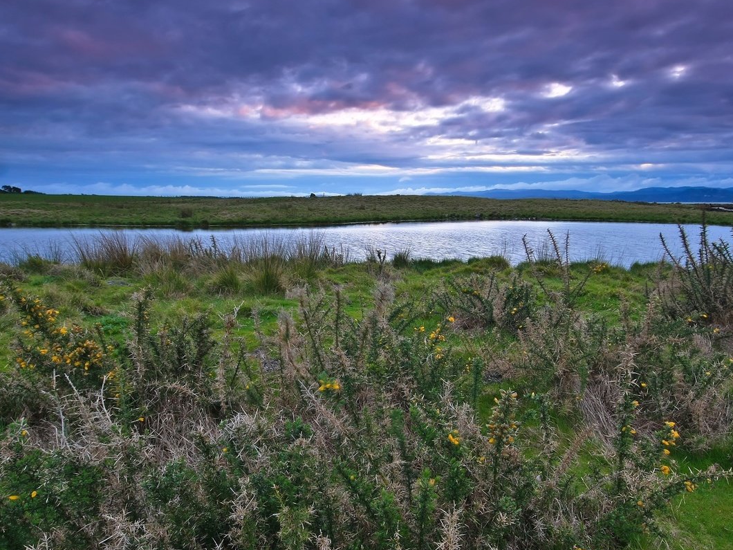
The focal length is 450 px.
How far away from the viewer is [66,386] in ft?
11.4

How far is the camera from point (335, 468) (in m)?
2.19

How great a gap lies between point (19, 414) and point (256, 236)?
1470 cm

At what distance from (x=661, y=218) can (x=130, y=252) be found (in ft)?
161

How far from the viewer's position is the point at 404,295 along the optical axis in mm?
7917

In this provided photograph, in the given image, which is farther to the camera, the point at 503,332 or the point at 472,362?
the point at 503,332

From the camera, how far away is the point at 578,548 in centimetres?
207

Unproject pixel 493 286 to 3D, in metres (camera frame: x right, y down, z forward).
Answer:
(1.76, 0.17, 6.12)

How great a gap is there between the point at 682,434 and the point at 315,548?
3.00 metres

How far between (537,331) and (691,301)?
3.72 meters

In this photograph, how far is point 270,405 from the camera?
130 inches

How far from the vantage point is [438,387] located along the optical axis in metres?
3.50

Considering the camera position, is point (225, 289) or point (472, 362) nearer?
point (472, 362)

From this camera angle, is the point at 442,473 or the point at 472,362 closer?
the point at 442,473

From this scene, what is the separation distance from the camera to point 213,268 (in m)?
12.0

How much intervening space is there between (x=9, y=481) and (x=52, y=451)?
17 cm

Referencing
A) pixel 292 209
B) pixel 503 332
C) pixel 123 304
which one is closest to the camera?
pixel 503 332

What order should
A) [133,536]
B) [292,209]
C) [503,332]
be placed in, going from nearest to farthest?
[133,536] → [503,332] → [292,209]

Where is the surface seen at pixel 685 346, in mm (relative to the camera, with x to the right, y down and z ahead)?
(3626, 814, 4899)

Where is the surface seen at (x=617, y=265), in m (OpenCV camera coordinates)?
(8.95, -0.32, 15.54)

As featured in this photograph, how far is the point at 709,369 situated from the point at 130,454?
4.31m

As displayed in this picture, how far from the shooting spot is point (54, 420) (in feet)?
11.2

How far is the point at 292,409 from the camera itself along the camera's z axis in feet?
10.8
